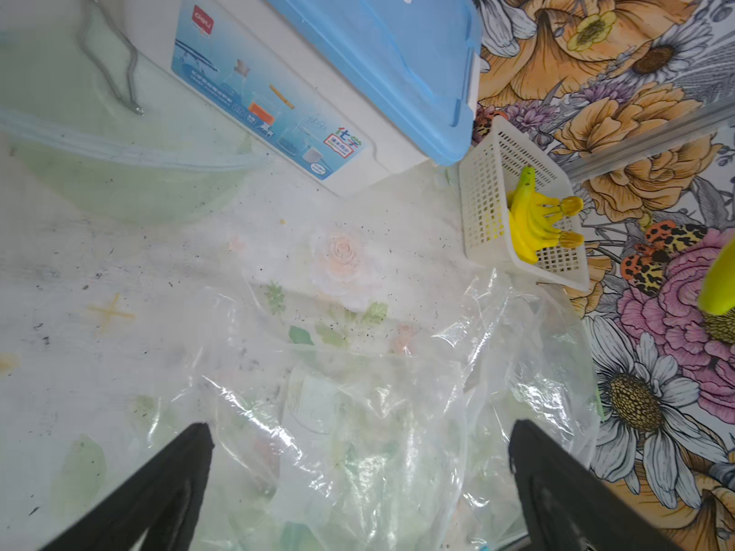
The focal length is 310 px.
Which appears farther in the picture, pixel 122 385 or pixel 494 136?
pixel 494 136

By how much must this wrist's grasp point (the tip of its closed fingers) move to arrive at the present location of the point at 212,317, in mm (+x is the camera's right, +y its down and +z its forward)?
(-147, -11, 197)

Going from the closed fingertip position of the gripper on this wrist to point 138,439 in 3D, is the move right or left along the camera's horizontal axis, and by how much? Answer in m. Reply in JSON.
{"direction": "left", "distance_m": 0.180}

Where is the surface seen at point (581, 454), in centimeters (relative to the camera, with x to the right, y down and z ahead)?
(41.8, 32.8, 61.8)

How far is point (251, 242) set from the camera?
331 millimetres

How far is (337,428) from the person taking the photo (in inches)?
14.00

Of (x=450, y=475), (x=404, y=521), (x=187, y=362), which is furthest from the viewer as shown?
(x=450, y=475)

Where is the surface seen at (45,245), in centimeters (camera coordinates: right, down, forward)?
(-24.3, -2.1, 23.0)

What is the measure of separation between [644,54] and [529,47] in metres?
0.202

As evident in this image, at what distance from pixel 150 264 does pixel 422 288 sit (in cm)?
35.5

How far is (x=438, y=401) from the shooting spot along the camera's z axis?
1.529 feet

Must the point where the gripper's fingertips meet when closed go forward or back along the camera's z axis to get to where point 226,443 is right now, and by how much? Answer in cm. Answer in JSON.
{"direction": "forward", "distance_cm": 18.7}

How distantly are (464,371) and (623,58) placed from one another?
58.1 cm

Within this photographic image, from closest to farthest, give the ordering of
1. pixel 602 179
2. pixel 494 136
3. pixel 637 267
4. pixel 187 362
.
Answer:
pixel 187 362
pixel 494 136
pixel 637 267
pixel 602 179

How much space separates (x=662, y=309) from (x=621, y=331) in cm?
8.2

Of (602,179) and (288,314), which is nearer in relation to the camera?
(288,314)

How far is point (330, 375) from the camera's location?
362 millimetres

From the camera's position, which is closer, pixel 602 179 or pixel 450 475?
pixel 450 475

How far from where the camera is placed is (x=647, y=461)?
62.4 centimetres

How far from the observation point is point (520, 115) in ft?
2.180

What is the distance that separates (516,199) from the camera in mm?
576

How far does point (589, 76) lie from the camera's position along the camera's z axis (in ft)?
1.874

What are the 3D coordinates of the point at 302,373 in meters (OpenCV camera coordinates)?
(-0.071, 0.100, 0.341)

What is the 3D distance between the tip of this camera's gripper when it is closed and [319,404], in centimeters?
27.0

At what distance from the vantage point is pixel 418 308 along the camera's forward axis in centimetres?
47.7

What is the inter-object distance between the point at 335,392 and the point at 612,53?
2.271ft
